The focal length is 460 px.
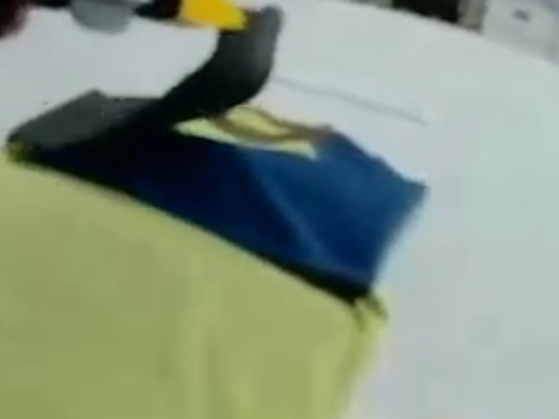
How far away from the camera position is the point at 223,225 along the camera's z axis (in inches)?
12.25

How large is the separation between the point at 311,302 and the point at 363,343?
0.135 feet

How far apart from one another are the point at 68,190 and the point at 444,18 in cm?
328.3

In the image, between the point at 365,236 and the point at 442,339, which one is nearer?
the point at 442,339

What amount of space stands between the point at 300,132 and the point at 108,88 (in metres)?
0.246

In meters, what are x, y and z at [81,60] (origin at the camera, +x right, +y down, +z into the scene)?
(-0.274, -0.220, 0.593)

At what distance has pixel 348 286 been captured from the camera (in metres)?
0.277

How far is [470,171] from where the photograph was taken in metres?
0.426

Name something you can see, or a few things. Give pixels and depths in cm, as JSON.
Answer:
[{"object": "yellow template", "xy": [75, 393], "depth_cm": 19.7}, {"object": "dark garment", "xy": [282, 186], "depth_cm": 35.3}]

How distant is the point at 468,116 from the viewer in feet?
1.765

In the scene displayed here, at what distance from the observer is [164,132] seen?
410 mm

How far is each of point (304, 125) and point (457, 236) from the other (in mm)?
187

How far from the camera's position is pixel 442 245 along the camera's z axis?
0.330 m

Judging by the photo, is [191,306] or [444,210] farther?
[444,210]

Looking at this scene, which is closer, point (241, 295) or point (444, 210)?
point (241, 295)

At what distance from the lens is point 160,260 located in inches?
11.07

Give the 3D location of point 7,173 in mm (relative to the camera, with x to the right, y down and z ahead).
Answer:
(-230, -32, 342)

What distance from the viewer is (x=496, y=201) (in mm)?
388
